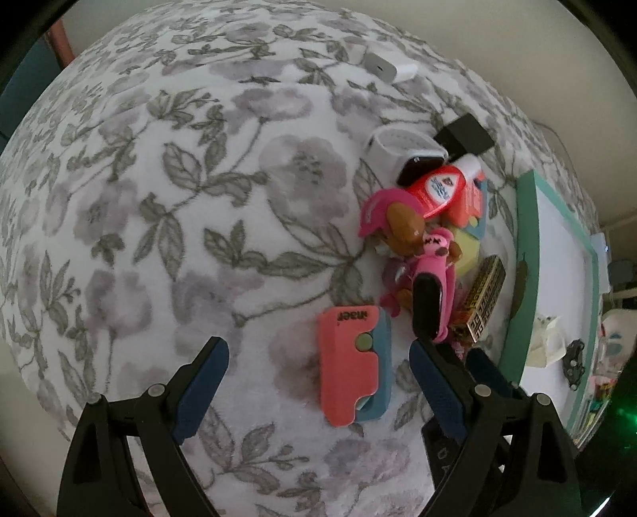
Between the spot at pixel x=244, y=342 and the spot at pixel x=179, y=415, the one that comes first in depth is the spot at pixel x=179, y=415.
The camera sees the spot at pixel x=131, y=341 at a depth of 12.2 centimetres.
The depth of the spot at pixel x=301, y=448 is 12.8 centimetres.
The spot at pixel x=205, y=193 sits 14.5 centimetres from the camera.
